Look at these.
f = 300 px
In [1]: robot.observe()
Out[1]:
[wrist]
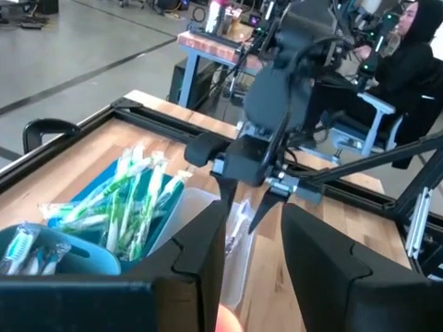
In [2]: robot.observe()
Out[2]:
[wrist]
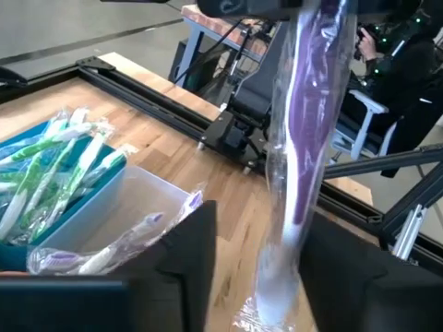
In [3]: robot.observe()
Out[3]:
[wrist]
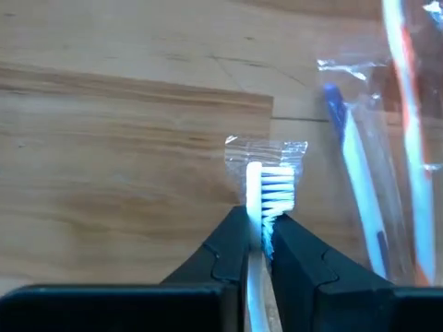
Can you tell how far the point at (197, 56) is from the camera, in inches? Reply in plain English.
I'd say 4.2 inches.

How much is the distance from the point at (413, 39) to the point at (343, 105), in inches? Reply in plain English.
Close to 1.5 inches.

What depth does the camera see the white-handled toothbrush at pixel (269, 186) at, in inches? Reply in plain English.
I'd estimate 3.9 inches.

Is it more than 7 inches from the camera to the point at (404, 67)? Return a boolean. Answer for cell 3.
False

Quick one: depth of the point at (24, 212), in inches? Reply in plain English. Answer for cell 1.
About 17.9 inches.

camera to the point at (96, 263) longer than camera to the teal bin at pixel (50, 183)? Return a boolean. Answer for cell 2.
False

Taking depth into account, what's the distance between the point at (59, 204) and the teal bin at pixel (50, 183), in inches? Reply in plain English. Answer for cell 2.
I'd say 1.3 inches.

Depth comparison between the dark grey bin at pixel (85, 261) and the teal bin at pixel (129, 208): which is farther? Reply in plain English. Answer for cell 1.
The teal bin, I'd say.

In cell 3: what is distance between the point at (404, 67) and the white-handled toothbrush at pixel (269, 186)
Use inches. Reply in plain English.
My estimate is 3.0 inches.

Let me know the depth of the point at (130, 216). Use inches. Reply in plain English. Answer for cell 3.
Estimated at 4.5 inches.

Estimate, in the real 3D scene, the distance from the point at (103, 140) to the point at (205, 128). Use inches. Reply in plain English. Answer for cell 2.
It comes to 11.3 inches.

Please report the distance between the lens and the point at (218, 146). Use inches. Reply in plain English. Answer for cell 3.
Maybe 4.5 inches.

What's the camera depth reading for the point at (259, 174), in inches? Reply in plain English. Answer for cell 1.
Estimated at 12.6 inches.

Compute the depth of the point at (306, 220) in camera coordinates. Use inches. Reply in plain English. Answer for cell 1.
I'd estimate 3.5 inches.

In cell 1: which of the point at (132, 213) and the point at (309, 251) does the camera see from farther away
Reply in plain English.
The point at (132, 213), by depth.

